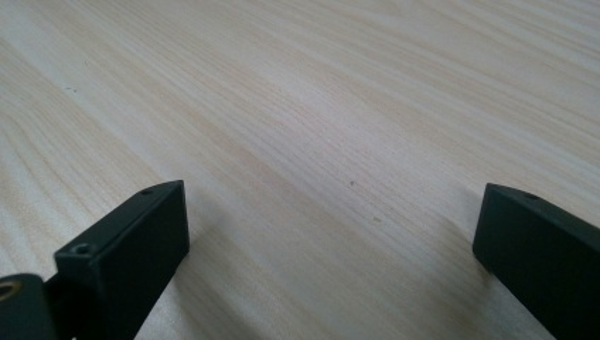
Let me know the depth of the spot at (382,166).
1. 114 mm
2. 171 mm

1

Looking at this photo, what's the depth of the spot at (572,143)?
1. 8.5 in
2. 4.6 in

2

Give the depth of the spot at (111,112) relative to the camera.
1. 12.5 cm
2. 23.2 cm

1

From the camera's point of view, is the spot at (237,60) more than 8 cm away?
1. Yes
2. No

1

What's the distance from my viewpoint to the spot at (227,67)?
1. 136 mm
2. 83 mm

1

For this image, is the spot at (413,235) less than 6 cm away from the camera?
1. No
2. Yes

1

